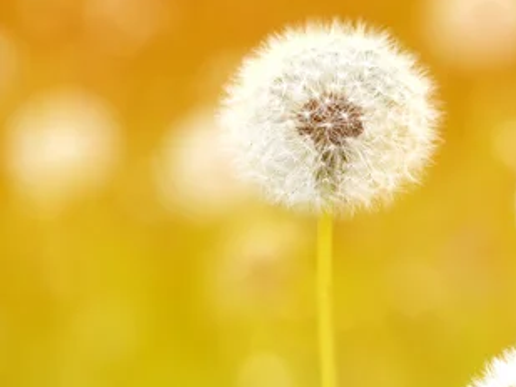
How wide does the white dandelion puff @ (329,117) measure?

About 4.3 cm, judging by the image.

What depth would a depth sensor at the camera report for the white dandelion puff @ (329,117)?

Approximately 45.5 cm.

